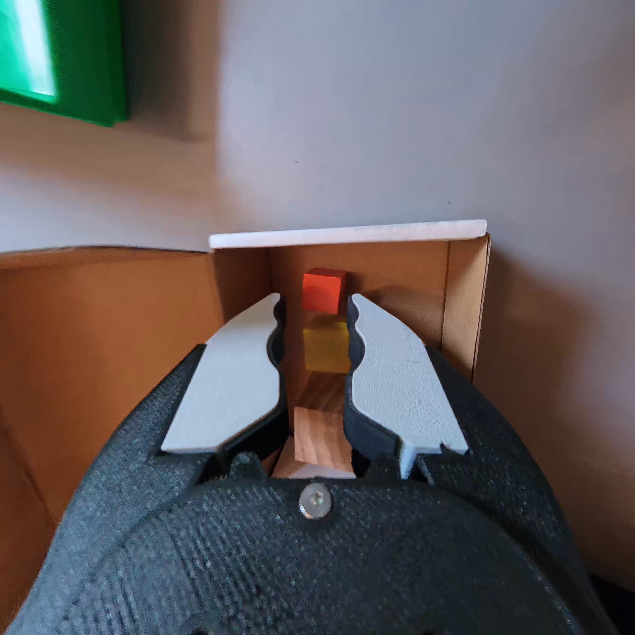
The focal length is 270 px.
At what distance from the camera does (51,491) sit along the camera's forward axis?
0.449 ft

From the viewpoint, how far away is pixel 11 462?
124 millimetres

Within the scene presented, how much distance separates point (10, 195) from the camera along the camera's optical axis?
19.8 cm

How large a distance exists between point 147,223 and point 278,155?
0.101m

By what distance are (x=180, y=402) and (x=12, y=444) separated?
0.120 metres

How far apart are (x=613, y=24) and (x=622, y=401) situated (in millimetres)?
168

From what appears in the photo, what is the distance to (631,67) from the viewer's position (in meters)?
0.104

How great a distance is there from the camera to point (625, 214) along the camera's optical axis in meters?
0.118

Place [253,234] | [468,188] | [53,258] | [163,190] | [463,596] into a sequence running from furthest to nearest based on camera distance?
[163,190], [468,188], [253,234], [53,258], [463,596]

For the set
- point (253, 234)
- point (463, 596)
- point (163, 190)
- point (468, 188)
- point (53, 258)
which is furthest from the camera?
point (163, 190)

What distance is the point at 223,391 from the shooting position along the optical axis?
0.076m

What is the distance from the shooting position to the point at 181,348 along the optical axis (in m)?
0.126

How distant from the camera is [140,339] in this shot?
121 mm

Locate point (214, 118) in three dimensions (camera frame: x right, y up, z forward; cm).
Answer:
(-5.7, 10.9, 14.7)

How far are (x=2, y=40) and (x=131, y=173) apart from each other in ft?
0.327

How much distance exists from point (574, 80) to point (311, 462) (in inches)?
8.48

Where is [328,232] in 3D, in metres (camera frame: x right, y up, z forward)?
(0.004, 0.032, 0.100)

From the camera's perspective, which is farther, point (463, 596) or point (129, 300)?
point (129, 300)

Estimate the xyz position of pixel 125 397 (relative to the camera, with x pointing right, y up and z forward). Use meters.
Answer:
(-0.092, -0.038, 0.129)

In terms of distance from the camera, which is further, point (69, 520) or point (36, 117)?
point (36, 117)

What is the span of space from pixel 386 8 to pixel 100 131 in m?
0.172

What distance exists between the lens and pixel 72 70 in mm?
113

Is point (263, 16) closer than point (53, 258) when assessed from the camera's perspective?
No
